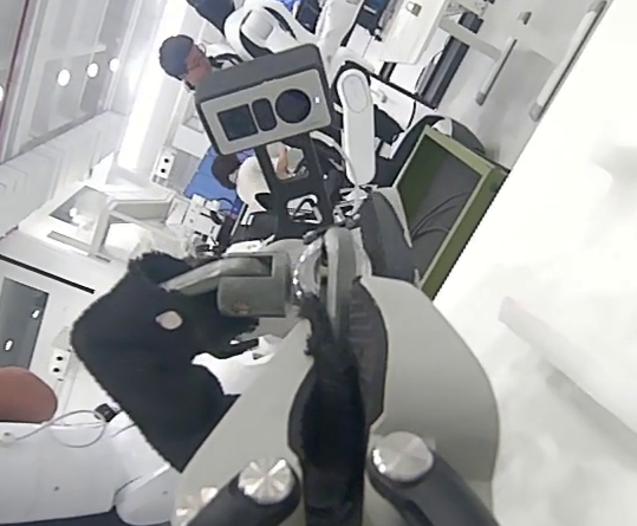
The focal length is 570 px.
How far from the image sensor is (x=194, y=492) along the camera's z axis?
8.4 cm

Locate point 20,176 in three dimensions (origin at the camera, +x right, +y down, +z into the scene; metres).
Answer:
(-2.855, -0.821, 5.571)

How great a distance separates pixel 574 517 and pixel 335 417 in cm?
29.2

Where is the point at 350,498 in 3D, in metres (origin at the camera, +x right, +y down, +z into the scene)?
(0.007, 0.049, 0.114)

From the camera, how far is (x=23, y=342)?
574.4 centimetres

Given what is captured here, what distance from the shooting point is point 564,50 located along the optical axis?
229.3 centimetres

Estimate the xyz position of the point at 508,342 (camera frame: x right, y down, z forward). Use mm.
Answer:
(159, 66, 464)

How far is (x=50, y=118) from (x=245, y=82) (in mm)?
6510

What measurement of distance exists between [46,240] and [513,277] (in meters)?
6.037

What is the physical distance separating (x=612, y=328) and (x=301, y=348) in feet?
0.987

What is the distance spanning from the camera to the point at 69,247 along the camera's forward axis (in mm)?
5879

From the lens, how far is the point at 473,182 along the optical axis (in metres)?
0.788

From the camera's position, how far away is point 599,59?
0.532 meters

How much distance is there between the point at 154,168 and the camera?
6144 mm

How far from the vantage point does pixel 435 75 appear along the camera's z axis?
3298 mm

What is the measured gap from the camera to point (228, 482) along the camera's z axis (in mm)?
82
